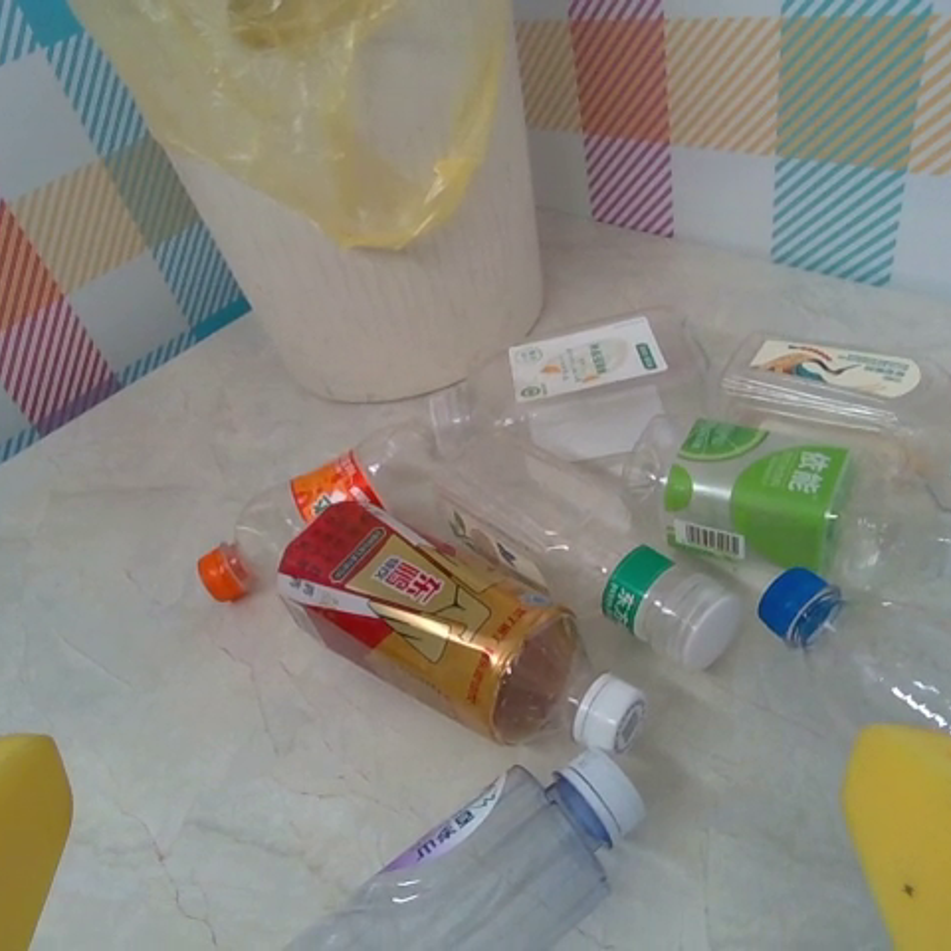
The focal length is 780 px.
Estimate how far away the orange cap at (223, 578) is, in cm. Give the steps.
True span ≈ 3.1 cm
Edge pixels: (213, 550), (231, 600)
Span in pixels = sqrt((231 - 213)^2 + (600 - 550)^2) = 53 px
Distance from the camera = focal length * true span / span in pixels = 780 * 3.1 / 53 = 45.6 cm
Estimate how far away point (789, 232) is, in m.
0.56
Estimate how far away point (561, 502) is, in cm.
41.2
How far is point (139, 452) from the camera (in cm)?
60.6
